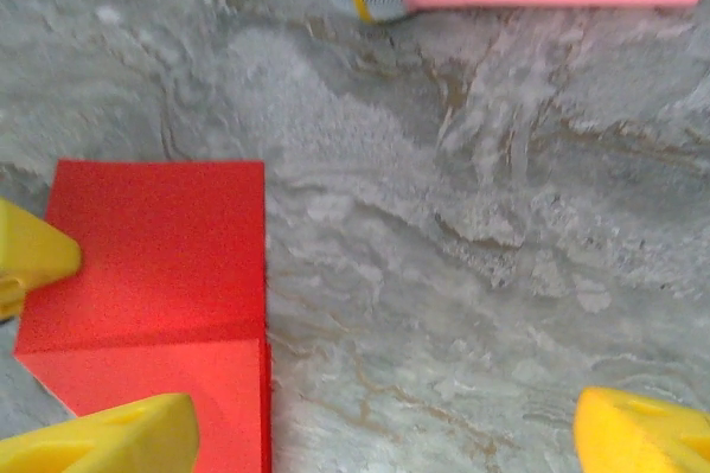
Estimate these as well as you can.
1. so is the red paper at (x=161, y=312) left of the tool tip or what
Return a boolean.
True
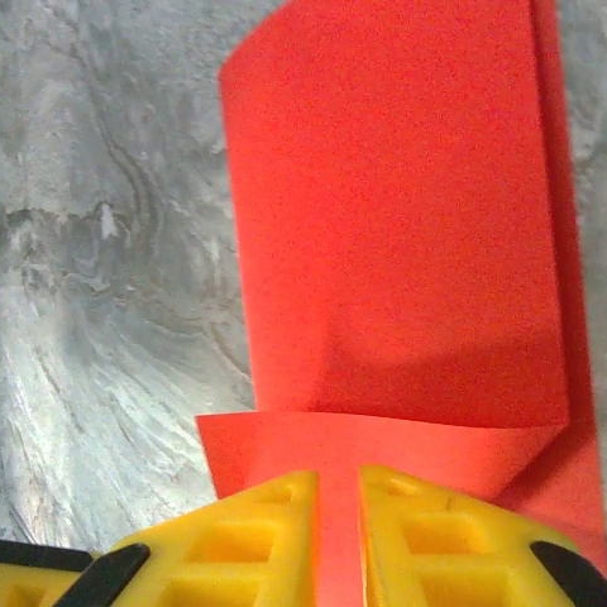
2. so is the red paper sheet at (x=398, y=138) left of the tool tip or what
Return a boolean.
False
